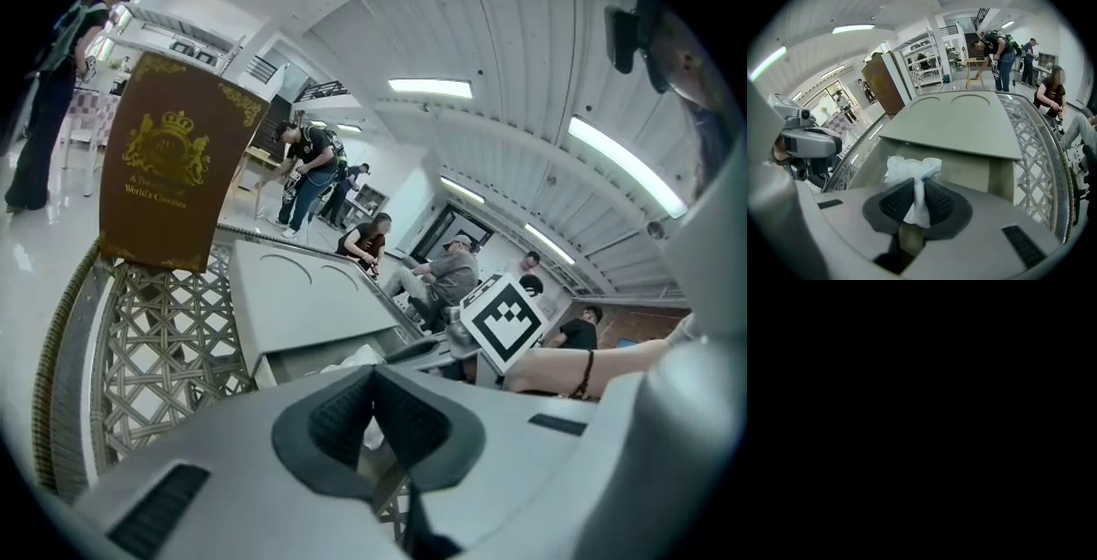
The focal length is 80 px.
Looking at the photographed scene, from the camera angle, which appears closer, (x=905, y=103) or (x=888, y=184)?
(x=888, y=184)

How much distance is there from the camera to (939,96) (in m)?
0.20

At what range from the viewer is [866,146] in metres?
0.27

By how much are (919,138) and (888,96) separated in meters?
0.24

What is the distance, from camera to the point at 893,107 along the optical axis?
32.0 cm

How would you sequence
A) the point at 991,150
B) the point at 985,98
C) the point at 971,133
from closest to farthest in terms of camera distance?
the point at 991,150 < the point at 971,133 < the point at 985,98

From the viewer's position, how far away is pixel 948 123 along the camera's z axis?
129 mm

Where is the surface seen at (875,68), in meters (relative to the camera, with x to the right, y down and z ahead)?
(-0.148, -0.223, 0.199)

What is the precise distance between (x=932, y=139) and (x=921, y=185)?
0.217 feet

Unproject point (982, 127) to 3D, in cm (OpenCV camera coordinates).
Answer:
(8.6, -1.4, 10.0)

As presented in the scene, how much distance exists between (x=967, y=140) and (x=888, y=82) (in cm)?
27.7

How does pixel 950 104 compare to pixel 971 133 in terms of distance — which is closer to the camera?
pixel 971 133

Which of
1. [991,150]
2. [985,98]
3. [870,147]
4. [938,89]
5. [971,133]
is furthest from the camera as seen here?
[938,89]

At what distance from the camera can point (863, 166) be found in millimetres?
139

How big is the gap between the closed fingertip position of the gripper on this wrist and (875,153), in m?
0.11

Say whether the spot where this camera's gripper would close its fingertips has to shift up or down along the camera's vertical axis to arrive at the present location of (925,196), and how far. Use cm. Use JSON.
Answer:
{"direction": "down", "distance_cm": 2.2}

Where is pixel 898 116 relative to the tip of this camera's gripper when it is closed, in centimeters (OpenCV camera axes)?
(-5.1, -10.8, 9.5)

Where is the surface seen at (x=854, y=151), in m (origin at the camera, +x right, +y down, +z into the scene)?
(-0.258, 0.054, 0.263)

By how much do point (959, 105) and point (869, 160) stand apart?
0.21 meters

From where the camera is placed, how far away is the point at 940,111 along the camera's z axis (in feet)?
0.52

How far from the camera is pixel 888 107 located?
13.23 inches

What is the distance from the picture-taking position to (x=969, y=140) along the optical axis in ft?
0.32

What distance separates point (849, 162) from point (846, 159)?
39 millimetres

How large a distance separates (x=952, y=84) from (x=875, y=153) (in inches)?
118.63

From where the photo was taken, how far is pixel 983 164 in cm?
10.3

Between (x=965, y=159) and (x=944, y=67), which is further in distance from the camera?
(x=944, y=67)

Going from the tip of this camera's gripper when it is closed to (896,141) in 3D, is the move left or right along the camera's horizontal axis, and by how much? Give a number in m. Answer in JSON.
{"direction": "left", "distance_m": 0.054}
